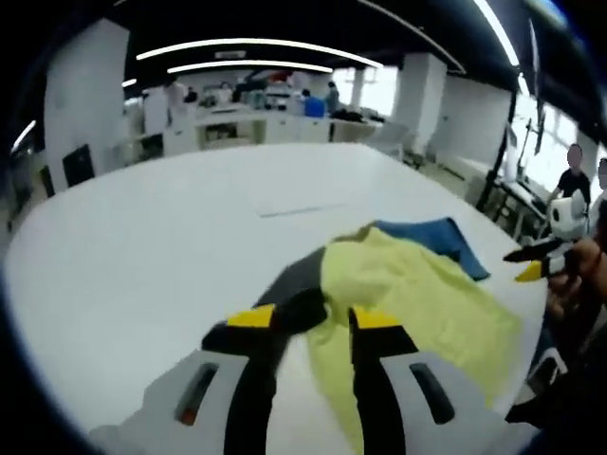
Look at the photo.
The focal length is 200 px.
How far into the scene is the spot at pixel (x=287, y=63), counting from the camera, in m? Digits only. 4.643
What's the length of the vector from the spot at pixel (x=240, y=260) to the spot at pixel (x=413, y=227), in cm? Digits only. 37.0
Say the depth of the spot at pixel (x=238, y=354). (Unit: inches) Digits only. 2.5
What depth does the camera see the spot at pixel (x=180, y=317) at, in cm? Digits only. 20.7
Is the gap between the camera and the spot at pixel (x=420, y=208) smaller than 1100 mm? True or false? true
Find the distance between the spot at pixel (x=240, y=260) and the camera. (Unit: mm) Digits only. 310
